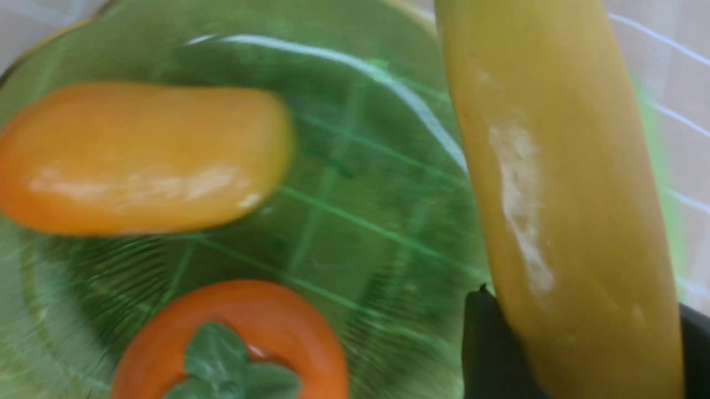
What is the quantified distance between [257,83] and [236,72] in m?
0.011

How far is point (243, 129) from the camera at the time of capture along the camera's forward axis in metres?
0.214

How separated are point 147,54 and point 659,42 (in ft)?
0.896

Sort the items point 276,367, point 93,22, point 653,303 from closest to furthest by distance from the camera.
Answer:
point 653,303 → point 276,367 → point 93,22

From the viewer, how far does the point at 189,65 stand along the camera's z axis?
0.791 ft

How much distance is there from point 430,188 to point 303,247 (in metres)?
0.071

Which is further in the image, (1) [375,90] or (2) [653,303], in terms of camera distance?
(1) [375,90]

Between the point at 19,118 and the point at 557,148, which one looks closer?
the point at 557,148

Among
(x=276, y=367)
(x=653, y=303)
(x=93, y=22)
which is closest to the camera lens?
(x=653, y=303)

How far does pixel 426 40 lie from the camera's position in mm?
251

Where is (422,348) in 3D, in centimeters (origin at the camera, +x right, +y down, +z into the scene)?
(2.7, 6.7, 24.0)

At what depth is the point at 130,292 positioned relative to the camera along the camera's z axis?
24.3cm

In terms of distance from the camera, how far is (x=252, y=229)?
0.829 feet

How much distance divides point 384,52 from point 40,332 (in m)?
0.211

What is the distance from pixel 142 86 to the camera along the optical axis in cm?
22.3

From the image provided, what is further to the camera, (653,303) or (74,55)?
(74,55)

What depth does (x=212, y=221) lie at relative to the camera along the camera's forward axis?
8.54 inches

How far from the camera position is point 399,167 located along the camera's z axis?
0.252 metres

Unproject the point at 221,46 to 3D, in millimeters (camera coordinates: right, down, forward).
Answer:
(-68, -76, 237)

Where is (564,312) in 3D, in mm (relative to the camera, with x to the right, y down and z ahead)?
(35, 18, 89)

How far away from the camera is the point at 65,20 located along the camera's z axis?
260 millimetres

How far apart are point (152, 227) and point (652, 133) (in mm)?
260

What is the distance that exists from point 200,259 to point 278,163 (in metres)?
0.067
